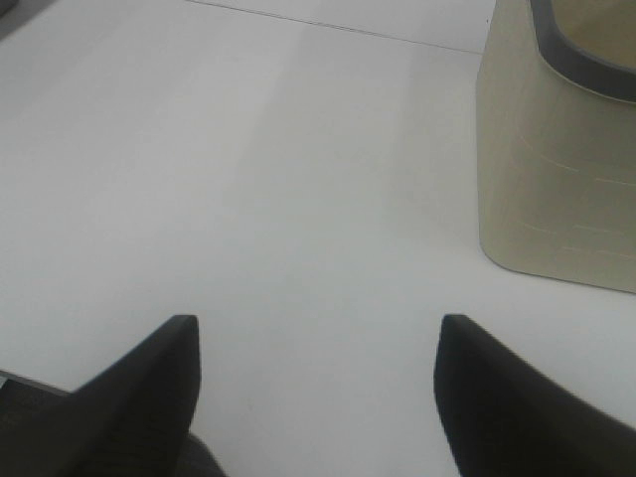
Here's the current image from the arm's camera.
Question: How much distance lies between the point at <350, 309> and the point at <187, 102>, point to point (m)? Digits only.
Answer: 0.318

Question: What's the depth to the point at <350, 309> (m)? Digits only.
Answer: 0.406

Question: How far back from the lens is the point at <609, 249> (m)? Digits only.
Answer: 0.388

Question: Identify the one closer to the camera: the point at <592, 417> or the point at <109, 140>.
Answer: point at <592, 417>

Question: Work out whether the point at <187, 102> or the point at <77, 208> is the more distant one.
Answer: point at <187, 102>

